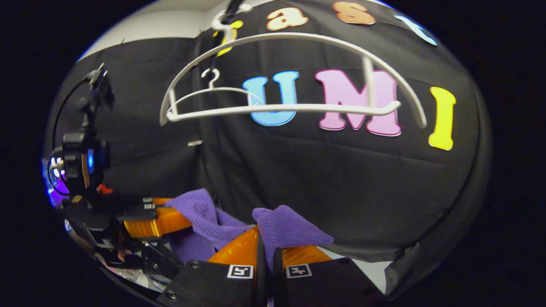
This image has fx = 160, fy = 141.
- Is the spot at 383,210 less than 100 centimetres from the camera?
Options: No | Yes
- Yes
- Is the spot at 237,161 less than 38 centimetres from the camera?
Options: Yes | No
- No
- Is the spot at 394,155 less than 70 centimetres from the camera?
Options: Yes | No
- Yes
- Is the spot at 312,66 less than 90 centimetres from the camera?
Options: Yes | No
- Yes
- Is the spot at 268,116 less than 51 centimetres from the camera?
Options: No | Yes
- No
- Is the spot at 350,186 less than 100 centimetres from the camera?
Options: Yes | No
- Yes
